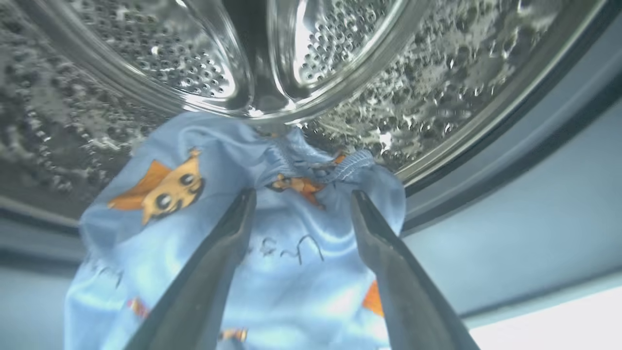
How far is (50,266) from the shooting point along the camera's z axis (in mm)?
132

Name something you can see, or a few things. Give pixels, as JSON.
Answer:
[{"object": "clothes", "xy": [161, 233]}]
